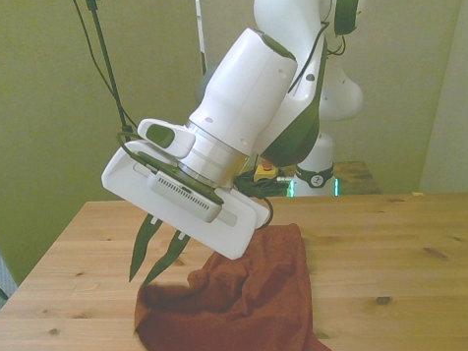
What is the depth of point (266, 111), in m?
0.44
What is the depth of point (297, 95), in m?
0.58
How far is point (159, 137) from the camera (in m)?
0.44
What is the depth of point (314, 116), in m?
0.54
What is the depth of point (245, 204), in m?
0.48
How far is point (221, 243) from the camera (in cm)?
49.2
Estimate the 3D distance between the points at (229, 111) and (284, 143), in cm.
12.0
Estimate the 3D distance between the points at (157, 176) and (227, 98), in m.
0.13
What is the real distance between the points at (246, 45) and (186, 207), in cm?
20.0
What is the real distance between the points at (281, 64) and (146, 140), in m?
0.17
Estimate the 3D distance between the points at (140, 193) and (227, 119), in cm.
14.3
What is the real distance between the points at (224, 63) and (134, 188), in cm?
18.3
